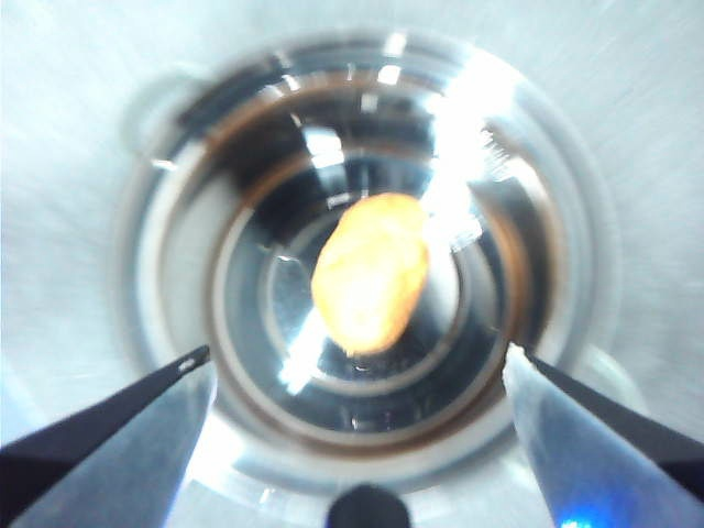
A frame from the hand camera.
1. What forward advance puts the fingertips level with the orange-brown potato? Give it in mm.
123mm
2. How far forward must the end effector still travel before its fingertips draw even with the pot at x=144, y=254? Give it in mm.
120mm
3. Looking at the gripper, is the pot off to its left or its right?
left
